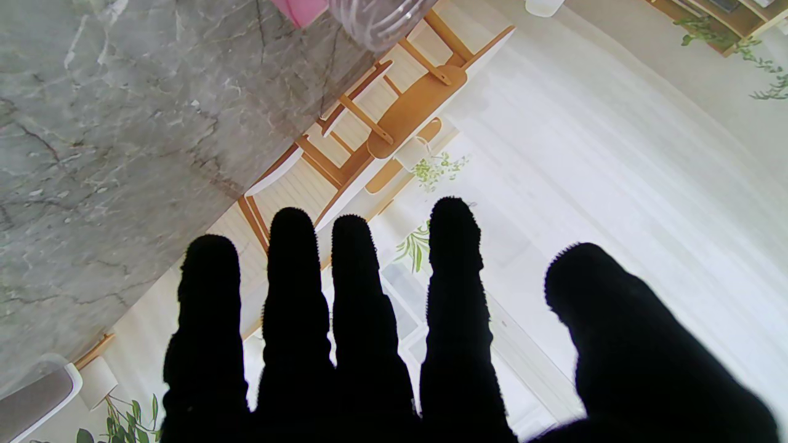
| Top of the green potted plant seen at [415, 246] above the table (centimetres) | 26.7 |
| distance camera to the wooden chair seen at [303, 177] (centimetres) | 54.7 |
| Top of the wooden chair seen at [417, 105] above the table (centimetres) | 11.6 |
